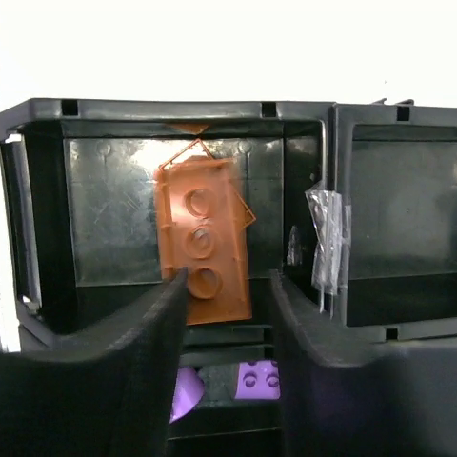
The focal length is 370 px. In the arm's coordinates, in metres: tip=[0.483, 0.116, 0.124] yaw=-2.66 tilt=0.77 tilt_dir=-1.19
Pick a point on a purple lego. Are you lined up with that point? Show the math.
Purple lego: pixel (258, 376)
Spot straight below the gripper: (228, 274)
Gap right in the picture ~ 0.026 m
Gap up in the picture ~ -0.093 m
Picture right, in the arm's axes = (cos(yaw), sin(yaw)) = (cos(-2.66), sin(-2.66)) = (-0.886, -0.463)
Picture up, in the arm's axes = (-sin(yaw), cos(yaw)) = (0.463, -0.886)
Move = gap right * picture right + gap up * picture up = 0.026 * (-0.886, -0.463) + (-0.093) * (0.463, -0.886) = (-0.066, 0.070) m
Target = tip + move = (0.483, 0.116) + (-0.066, 0.070) = (0.417, 0.186) m
Distance to move = sqrt((-0.066)**2 + 0.070**2) = 0.096 m
Lined up (within 0.02 m)? 0.096 >= 0.02, so no
